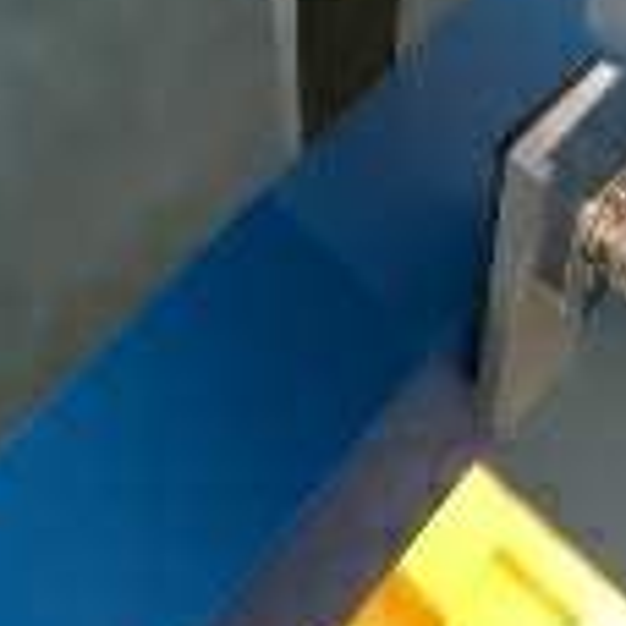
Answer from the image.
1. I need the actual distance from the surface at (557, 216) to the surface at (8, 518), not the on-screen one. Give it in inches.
3.3in
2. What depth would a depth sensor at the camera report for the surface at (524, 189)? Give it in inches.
4.8in
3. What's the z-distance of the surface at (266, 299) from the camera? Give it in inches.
5.7in
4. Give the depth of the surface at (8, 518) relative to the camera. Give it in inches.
4.9in
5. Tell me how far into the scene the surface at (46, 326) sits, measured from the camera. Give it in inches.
16.7in
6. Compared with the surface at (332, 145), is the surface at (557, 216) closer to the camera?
yep
